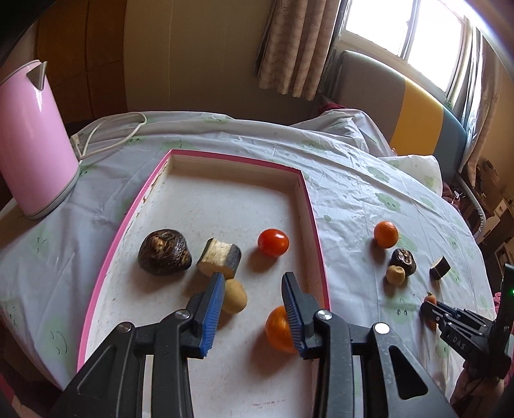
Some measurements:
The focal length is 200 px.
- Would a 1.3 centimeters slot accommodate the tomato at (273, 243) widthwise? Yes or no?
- no
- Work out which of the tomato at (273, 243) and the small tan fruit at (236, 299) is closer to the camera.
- The small tan fruit sits closer.
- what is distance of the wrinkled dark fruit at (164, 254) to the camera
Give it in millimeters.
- Roughly 149 millimeters.
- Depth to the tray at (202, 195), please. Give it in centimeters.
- Estimated at 23.5 centimeters.
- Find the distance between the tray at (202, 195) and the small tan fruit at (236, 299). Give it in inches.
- 5.5 inches or so.
